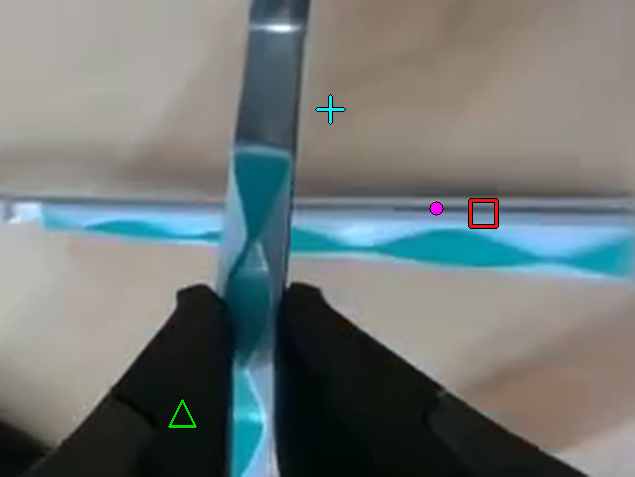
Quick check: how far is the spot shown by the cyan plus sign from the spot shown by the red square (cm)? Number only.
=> 3.6
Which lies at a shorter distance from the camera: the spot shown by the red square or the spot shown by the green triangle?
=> spot shown by the green triangle
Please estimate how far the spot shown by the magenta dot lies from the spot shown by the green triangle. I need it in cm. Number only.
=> 11.1
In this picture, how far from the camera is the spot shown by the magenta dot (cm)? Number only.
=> 17.4
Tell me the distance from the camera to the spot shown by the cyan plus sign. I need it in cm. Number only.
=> 16.2
